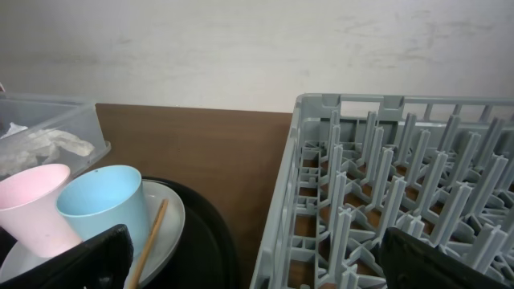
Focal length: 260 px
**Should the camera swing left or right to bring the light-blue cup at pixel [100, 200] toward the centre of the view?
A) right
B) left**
B

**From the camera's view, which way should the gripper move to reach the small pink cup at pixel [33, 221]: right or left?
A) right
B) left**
B

